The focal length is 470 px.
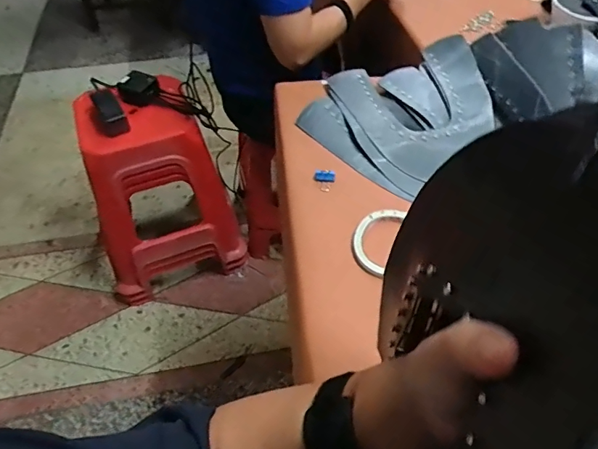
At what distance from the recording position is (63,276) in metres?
1.466

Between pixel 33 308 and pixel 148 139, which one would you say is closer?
pixel 148 139

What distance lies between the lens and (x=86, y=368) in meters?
1.265

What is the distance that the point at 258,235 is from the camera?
1.503 metres

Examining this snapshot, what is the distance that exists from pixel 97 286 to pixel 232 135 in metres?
0.688

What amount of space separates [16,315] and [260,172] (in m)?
0.817

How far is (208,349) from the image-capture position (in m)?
1.310

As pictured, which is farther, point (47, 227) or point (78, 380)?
point (47, 227)

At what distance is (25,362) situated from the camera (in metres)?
1.252

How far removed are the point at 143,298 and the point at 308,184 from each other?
3.191ft

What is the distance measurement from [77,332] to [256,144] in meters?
0.743

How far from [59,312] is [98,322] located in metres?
0.121

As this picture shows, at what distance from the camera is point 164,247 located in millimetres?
1318

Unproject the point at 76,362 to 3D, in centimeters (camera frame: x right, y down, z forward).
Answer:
(-60.7, 37.5, 129.1)

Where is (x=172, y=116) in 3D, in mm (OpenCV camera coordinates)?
(-332, -282, 1239)

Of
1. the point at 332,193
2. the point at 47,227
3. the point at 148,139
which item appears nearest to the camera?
the point at 332,193

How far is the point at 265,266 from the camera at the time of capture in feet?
4.983

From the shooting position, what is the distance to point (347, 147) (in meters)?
0.665

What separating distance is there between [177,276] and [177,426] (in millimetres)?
1128

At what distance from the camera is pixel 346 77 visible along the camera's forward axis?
0.762 m

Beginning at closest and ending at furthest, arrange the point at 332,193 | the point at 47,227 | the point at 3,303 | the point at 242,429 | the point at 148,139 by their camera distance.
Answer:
the point at 242,429
the point at 332,193
the point at 148,139
the point at 3,303
the point at 47,227

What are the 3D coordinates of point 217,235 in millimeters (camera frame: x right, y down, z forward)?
(-234, 30, 1356)

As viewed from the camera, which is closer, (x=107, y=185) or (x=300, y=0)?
(x=300, y=0)
